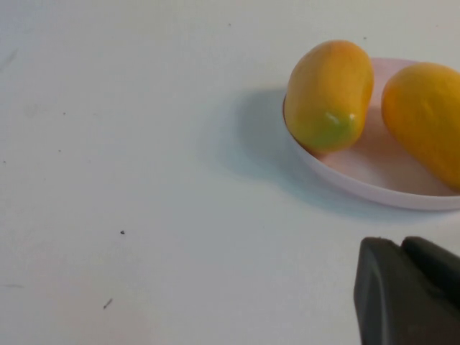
Q: Is the mango at (x=331, y=80) small enough across to fit a 100 mm opening?
A: Yep
Q: Calculate the distance from the pink plate at (x=376, y=170) to the mango at (x=331, y=80). (Unit: mm) Leave out the unit.
A: 76
Q: i need the depth for the pink plate at (x=376, y=170)
(Unit: mm) Leave out the unit.
A: 318
